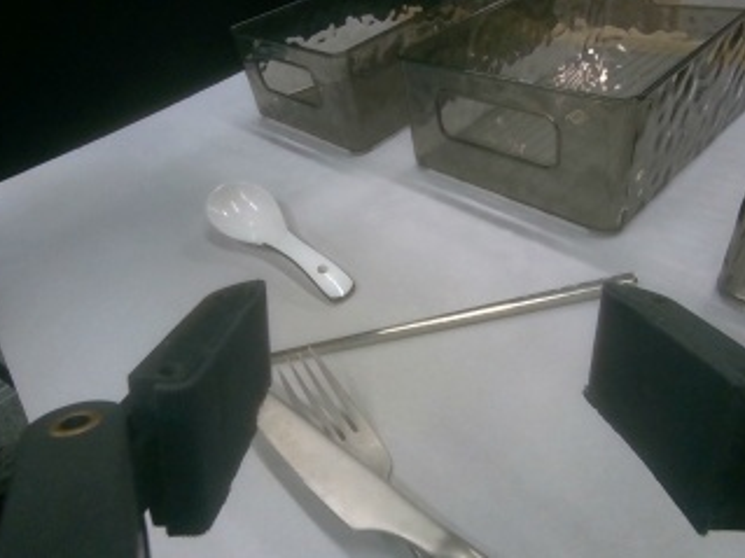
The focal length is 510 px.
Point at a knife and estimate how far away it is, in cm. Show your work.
Pixel: (358, 496)
Opposite edges: (343, 518), (374, 477)
Size in pixels = sqrt((374 - 343)^2 + (518 - 477)^2) = 51 px
Physical size: about 1.7 cm
Distance from the camera = focal length * physical size / size in pixels = 510 * 1.7 / 51 = 17.0 cm
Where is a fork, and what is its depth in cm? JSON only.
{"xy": [325, 405], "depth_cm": 22.5}
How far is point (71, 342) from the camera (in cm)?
28.9
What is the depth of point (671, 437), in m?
0.077
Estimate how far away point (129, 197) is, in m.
0.402
